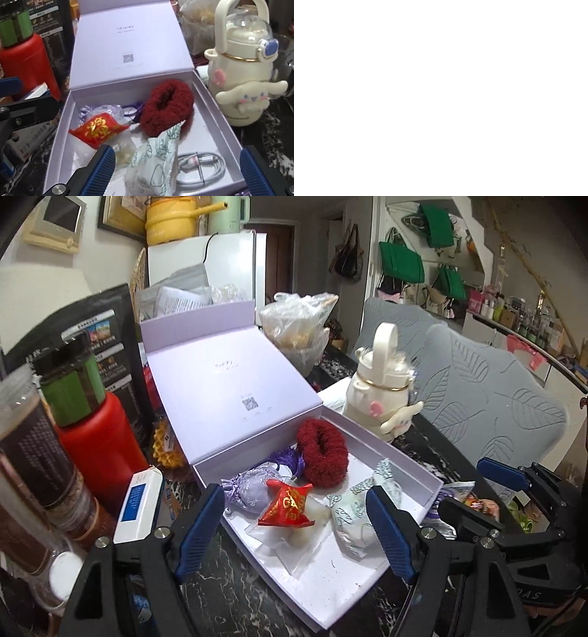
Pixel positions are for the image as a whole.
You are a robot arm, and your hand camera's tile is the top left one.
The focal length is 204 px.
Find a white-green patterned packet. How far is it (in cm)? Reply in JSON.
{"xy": [152, 171], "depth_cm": 17.2}
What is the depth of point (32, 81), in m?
0.303
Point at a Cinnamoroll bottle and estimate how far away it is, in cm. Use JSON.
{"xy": [243, 71], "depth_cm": 24.7}
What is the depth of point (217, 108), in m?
0.267
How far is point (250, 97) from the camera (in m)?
0.245
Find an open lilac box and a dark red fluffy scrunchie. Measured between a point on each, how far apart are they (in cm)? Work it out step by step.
Open lilac box: at (214, 113), depth ~ 27.7 cm
Dark red fluffy scrunchie: at (165, 108), depth ~ 29.3 cm
Gap across the image ~ 6.9 cm
Depth gap = 29.3 - 27.7 = 1.6 cm
Total distance = sqrt(gap across the image**2 + depth gap**2) = sqrt(6.9**2 + 1.6**2) = 7.1 cm
